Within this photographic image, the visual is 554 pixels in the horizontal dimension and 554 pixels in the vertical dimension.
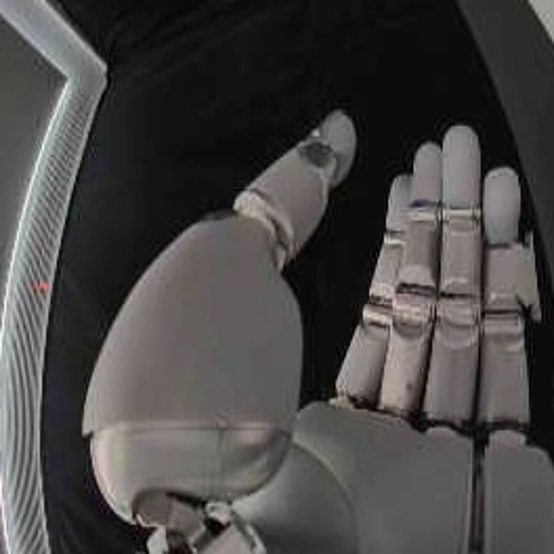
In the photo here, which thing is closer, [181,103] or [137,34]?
[181,103]

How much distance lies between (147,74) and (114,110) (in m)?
0.252

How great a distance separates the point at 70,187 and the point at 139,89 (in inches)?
21.92

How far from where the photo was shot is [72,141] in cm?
128.7

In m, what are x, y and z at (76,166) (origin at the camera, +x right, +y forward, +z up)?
(-1.104, 1.308, 0.440)

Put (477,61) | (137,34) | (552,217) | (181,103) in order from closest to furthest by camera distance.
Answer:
(552,217) < (477,61) < (181,103) < (137,34)

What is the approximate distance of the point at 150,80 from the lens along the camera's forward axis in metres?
1.156

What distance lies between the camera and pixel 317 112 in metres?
0.693

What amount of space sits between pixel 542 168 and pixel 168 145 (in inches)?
41.28

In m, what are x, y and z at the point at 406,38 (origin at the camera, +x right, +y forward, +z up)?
(0.343, 0.617, 0.527)

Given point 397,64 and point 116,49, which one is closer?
point 397,64

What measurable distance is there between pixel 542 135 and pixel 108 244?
1233 mm

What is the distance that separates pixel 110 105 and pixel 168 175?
31.89 inches

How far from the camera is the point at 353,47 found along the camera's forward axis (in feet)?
2.254

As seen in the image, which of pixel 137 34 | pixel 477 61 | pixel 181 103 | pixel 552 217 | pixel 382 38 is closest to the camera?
pixel 552 217

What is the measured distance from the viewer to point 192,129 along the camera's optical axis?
0.915m

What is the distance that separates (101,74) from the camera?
1.416 m

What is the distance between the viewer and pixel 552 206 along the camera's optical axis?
0.651 ft

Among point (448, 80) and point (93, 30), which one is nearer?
point (448, 80)

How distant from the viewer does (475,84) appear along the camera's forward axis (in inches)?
20.01

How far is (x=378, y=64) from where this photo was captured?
0.641 metres

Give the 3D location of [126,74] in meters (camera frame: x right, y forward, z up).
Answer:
(-0.860, 1.307, 0.855)

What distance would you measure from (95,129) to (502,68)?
1.747 metres
